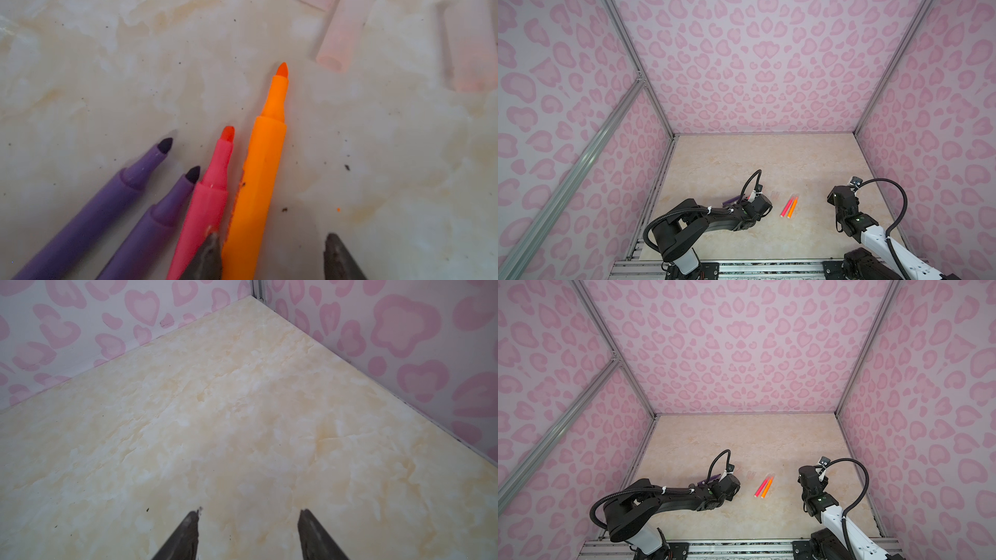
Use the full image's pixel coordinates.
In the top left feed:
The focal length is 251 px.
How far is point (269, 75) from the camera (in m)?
0.127
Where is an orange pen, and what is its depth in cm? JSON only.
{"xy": [259, 184], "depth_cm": 10.1}
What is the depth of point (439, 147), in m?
0.105
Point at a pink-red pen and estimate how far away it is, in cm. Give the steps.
Position in the image: (205, 210)
Edges: (186, 214), (220, 224)
Size in pixels = sqrt((220 - 186)**2 + (224 - 214)**2) = 35 px
True size ~ 1.5 cm
Distance from the camera = focal length * true size / size in pixels = 251 * 1.5 / 35 = 10.8 cm
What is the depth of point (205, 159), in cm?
12.3
